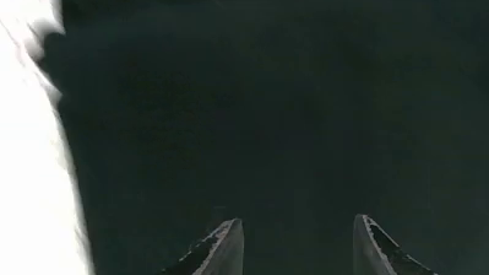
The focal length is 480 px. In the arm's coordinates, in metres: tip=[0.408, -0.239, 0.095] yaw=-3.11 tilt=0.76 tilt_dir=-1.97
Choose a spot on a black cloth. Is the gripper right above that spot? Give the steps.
Black cloth: at (260, 82)
Where the gripper would land: (235, 180)
Gap right in the picture ≈ 0.011 m
Gap up in the picture ≈ 0.044 m
Picture right, in the arm's axes = (cos(yaw), sin(yaw)) = (cos(-3.11), sin(-3.11)) = (-1.000, -0.032)
Picture up, in the arm's axes = (-sin(yaw), cos(yaw)) = (0.032, -1.000)
Move = gap right * picture right + gap up * picture up = 0.011 * (-1.000, -0.032) + 0.044 * (0.032, -1.000) = (-0.010, -0.044) m
Target = tip + move = (0.408, -0.239) + (-0.010, -0.044) = (0.398, -0.283) m
Distance to move = sqrt((-0.010)^2 + (-0.044)^2) = 0.045 m
Lined up (within 0.02 m)? 0.045 >= 0.02, so no
